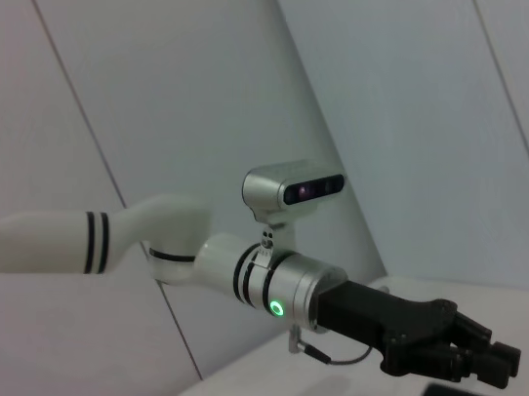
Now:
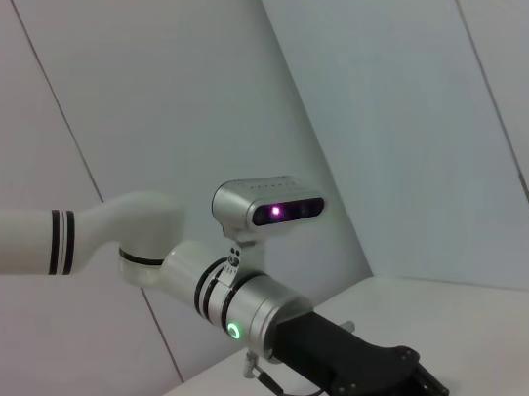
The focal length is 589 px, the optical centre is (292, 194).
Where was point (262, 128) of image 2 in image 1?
[277, 129]
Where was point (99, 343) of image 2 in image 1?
[120, 342]
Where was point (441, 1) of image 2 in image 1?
[459, 6]
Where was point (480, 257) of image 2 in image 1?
[496, 259]
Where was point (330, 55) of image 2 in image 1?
[346, 58]
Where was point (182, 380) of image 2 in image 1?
[201, 378]
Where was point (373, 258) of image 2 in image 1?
[388, 258]
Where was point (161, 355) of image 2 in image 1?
[180, 354]
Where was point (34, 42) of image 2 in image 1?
[55, 47]
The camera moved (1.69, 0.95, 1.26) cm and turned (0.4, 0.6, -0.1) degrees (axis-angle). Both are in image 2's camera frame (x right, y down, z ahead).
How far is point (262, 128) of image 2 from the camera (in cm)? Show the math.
Same point in image 1: (277, 129)
Lens distortion: small
Corrected for the turn = (277, 129) rotated by (-0.4, -0.6, 0.1) degrees = (271, 133)
Disparity in x = 271 − 262 = 9 px, too small to triangulate
Depth ≈ 104.2 cm
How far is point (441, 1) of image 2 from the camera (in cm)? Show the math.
Same point in image 1: (459, 6)
Lens distortion: small
Corrected for the turn = (459, 6) rotated by (-0.4, -0.6, 0.1) degrees = (452, 11)
Disparity in x = 452 − 441 = 11 px
Pixels from centre = 452 − 292 = 160 px
Depth = (focal length × move right − pixels from centre × move ahead) ÷ disparity = (589 × 1.69 − 160 × 1.26) ÷ 11 = (995.41 − 201.6) ÷ 11 = 793.81 ÷ 11 = 72.2 cm
